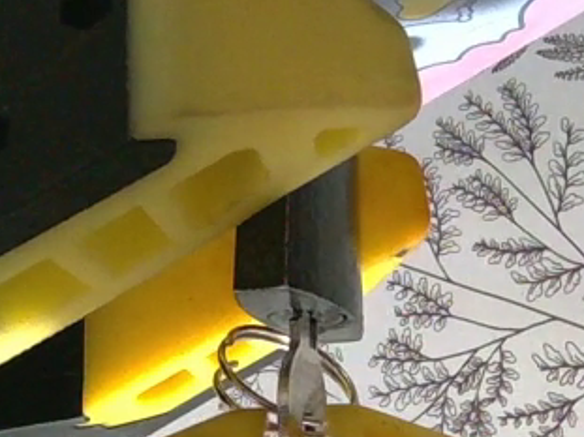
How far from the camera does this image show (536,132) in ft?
0.592

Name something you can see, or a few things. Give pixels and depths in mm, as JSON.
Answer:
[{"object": "key", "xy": [301, 396], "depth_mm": 95}, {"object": "padlock", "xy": [301, 250], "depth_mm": 92}]

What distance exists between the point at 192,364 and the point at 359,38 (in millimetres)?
57

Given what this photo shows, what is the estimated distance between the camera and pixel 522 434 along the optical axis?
0.568 feet

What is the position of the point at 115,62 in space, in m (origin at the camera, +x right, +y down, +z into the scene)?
(-0.017, -0.015, 0.070)

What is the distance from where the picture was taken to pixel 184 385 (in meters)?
0.120

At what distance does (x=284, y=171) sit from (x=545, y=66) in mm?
121

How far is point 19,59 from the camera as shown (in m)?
0.072

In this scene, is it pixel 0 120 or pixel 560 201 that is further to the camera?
pixel 560 201

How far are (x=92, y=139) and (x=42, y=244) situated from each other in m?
0.013

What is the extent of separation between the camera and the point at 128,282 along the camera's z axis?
86 millimetres

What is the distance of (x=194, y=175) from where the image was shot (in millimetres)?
78

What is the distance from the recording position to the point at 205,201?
3.24 inches

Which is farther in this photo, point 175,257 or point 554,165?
point 554,165

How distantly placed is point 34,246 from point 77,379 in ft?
0.152

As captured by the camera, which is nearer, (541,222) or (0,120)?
(0,120)

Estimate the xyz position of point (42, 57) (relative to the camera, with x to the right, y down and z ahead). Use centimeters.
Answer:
(-2.5, -1.6, 7.2)

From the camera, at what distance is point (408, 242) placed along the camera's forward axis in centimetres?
11.5
